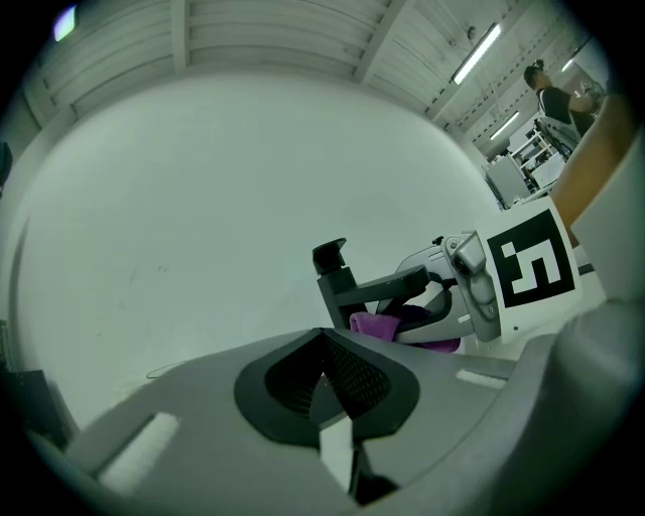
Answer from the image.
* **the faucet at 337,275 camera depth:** 0.203 metres
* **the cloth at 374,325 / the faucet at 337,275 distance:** 0.080 metres
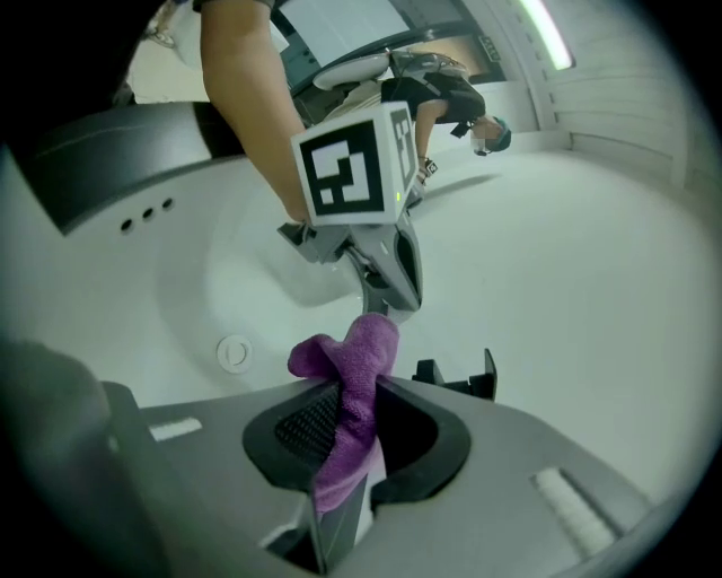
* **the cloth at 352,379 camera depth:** 0.094 metres
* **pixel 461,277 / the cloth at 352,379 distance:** 0.417 metres
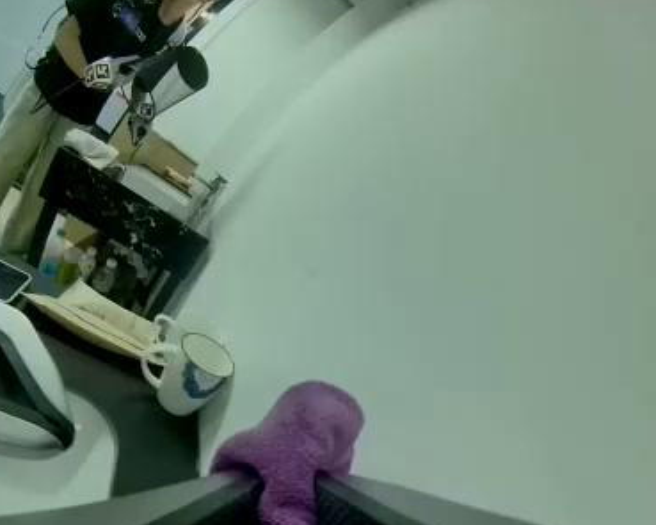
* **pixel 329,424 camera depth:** 0.097 metres
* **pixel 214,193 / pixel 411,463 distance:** 1.271 metres
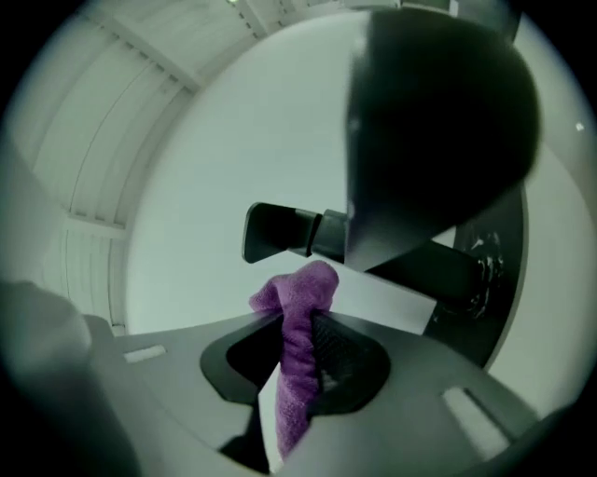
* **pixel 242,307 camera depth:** 0.217 metres
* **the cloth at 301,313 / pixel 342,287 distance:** 0.092 metres
